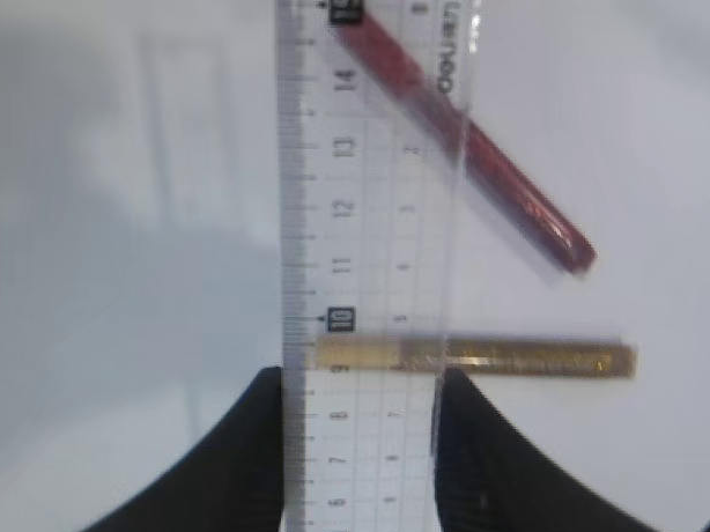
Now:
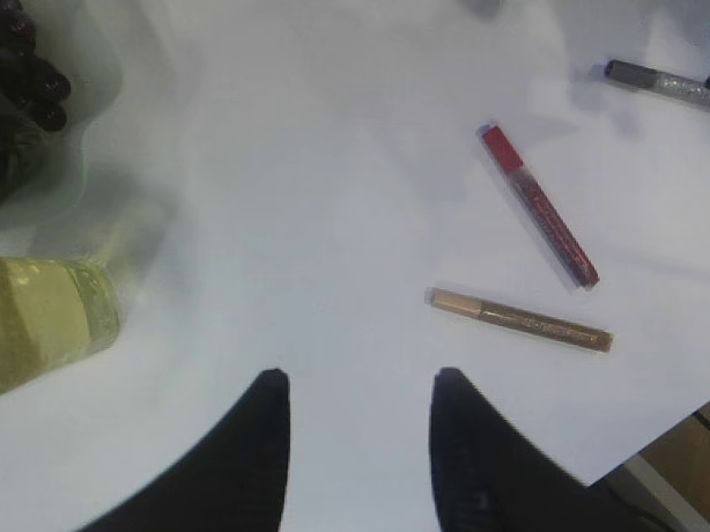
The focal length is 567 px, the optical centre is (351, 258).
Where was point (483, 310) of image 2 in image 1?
[405, 356]
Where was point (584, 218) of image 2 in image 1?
[555, 151]
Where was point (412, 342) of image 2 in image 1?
hidden
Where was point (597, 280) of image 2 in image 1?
[592, 257]
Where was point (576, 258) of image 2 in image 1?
[549, 226]
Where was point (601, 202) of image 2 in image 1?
[581, 117]
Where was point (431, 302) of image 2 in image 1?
[311, 357]
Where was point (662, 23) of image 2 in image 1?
out of view
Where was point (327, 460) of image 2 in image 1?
out of view
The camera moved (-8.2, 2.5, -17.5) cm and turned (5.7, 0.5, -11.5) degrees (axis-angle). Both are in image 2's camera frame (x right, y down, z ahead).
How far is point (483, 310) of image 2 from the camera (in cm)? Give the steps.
In image 1: (405, 356)
Lens distortion: small
With the camera's turn undone = (405, 356) rotated by (-5.7, -0.5, 11.5) degrees = (374, 423)
Shift in y = 423 - 310 = 113 px
Pixels from centre = 423 - 258 = 165 px
Depth = (focal length * move down - pixels from centre * move ahead) / shift = (567 * 2.5 - 165 * (-17.5)) / 113 = (1417.5 - (-2887.5)) / 113 = 4305 / 113 = 38.1 cm
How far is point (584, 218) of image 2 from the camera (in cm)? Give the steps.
In image 1: (555, 151)
Lens distortion: small
With the camera's turn undone = (555, 151) rotated by (-5.7, -0.5, 11.5) degrees = (559, 250)
Shift in y = 250 - 218 = 32 px
Pixels from centre = 250 - 258 = -8 px
Depth = (focal length * move down - pixels from centre * move ahead) / shift = (567 * 2.5 - (-8) * (-17.5)) / 32 = (1417.5 - 140) / 32 = 1277.5 / 32 = 39.9 cm
